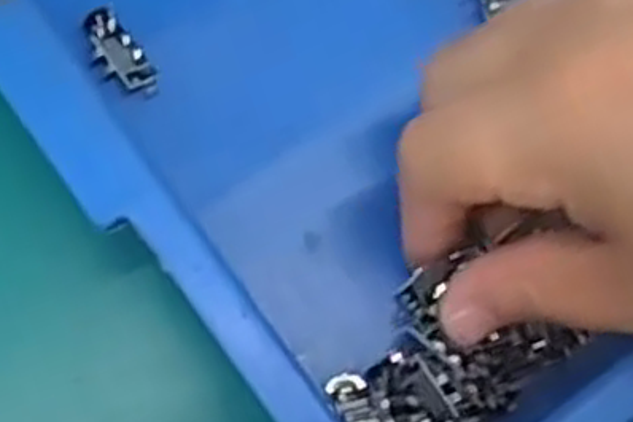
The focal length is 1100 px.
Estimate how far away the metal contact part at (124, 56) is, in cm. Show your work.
Opposite edges: (86, 14), (151, 92)
Real span ≈ 2.7 cm
Apparent span = √((151 - 86)² + (92 - 14)²) = 102 px
Depth = focal length · real span / apparent span = 1100 · 2.7 / 102 = 29.1 cm
